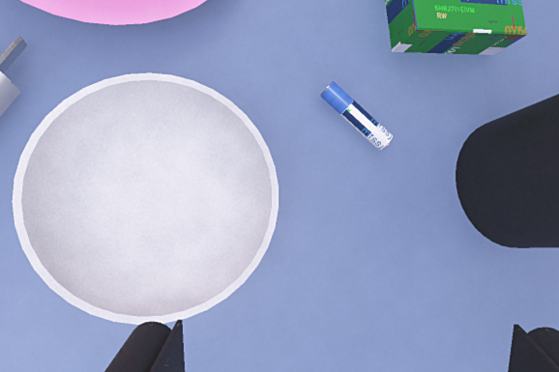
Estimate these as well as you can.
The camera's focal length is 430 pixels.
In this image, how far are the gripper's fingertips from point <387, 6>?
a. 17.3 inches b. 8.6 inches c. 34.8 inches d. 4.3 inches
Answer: b. 8.6 inches
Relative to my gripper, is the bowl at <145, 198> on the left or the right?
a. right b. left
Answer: b. left
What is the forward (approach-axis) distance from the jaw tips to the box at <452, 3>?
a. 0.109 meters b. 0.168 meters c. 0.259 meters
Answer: b. 0.168 meters
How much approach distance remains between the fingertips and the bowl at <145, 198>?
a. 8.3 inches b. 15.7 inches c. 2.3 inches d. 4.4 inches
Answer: d. 4.4 inches
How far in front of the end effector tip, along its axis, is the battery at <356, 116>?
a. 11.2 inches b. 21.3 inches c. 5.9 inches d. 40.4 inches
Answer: c. 5.9 inches
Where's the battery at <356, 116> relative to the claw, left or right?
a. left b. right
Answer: b. right
